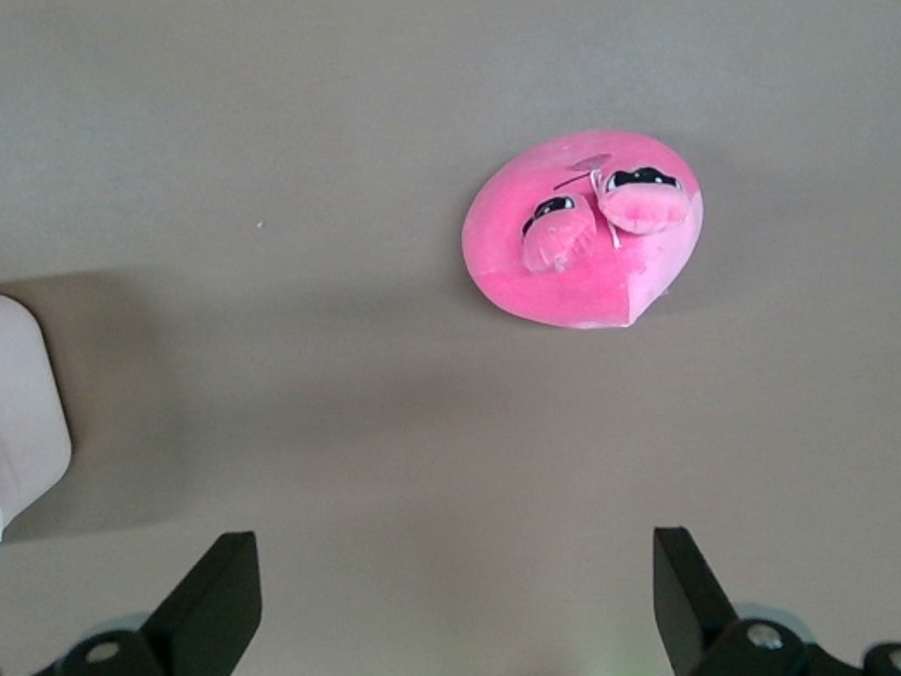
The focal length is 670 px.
**What translation, sideways and vertical only, points the jaws at the toy at pixel 585,227, in metres? Number only. Use signs: + is right and up.**
[+0.064, +0.074]

**how much further does the gripper need to advance to be level with the toy at pixel 585,227
(Unit: metres) Number only.**
0.253

